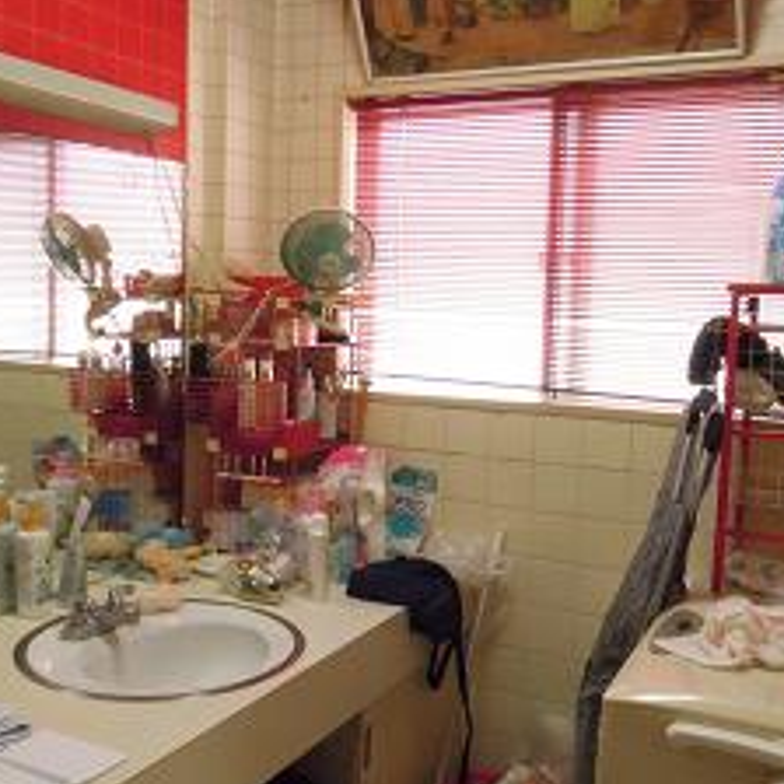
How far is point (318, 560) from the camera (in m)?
2.025
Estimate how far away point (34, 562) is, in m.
1.850
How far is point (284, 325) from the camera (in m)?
2.264
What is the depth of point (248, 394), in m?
2.278
